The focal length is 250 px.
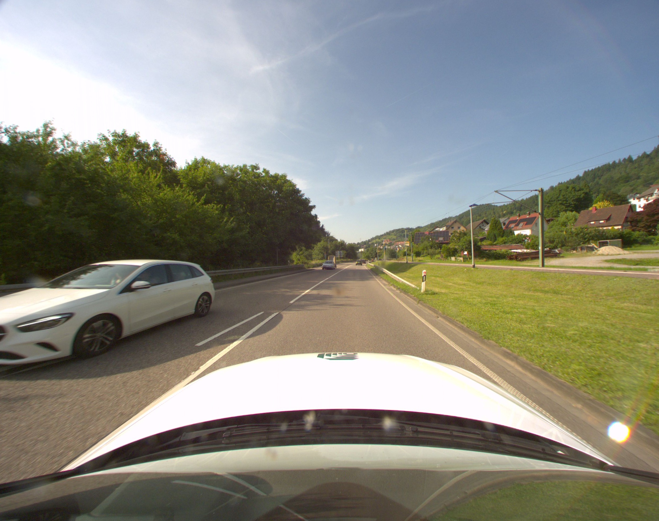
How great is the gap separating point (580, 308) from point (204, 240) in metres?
17.4

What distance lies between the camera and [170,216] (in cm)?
1354

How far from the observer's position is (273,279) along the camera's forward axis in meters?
20.3

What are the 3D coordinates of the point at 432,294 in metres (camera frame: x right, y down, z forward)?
(3.78, 1.35, 9.50)

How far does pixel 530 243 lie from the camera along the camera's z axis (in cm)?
4953

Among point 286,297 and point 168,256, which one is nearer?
point 286,297

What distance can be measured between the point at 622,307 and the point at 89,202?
18.9 metres

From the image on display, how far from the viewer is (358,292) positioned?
469 inches

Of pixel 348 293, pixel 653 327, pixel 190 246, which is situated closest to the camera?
pixel 653 327

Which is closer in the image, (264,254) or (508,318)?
(508,318)

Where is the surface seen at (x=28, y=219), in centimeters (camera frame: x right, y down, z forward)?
(-1037, -131, 836)

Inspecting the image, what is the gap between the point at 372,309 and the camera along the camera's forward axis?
25.2 feet

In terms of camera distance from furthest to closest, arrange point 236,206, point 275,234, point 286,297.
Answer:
point 275,234, point 236,206, point 286,297

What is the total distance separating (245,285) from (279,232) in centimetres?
1427

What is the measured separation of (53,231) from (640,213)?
320 ft

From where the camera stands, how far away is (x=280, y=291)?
12269 millimetres

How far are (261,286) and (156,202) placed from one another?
23.9 ft

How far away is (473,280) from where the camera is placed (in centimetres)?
1533

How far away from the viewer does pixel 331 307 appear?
323 inches

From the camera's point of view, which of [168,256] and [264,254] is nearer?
[168,256]

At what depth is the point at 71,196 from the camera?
9.12m

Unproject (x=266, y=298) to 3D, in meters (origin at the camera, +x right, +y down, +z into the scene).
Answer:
(-2.77, 1.57, 10.03)

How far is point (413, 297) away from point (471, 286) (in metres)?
6.33
